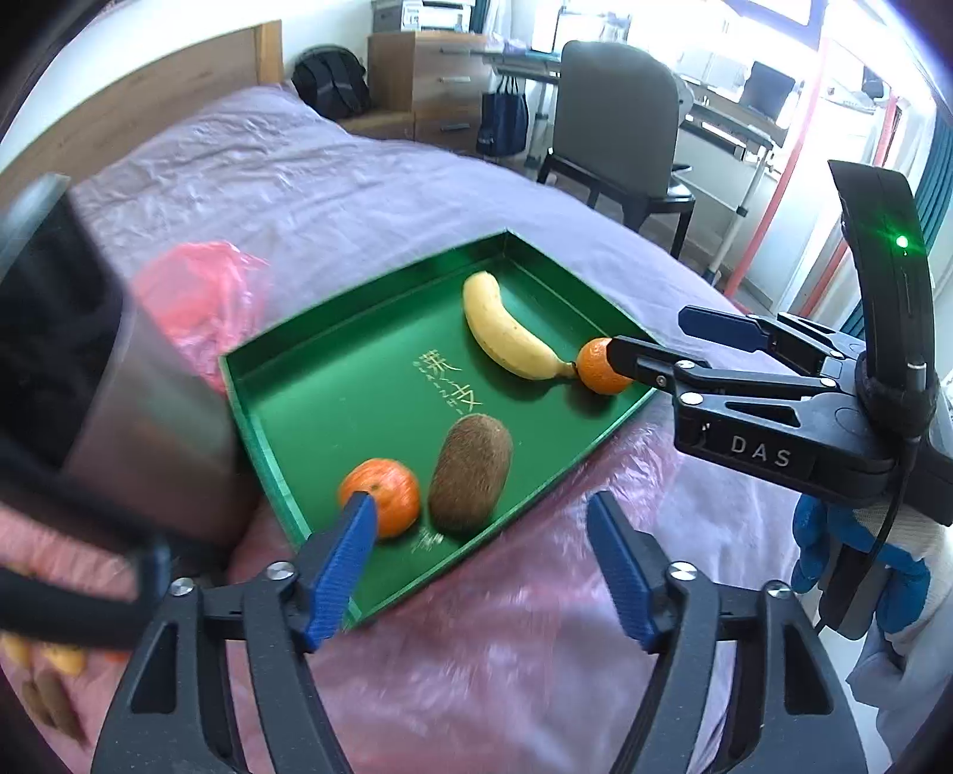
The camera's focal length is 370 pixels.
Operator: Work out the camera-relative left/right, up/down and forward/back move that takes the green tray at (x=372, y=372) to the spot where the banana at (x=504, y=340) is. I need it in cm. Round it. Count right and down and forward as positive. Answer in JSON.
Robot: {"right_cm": 10, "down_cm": -2, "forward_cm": -1}
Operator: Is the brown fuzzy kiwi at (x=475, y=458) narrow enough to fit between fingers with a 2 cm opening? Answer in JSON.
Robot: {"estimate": false}
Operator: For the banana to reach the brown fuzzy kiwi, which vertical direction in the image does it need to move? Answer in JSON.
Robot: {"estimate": "down"}
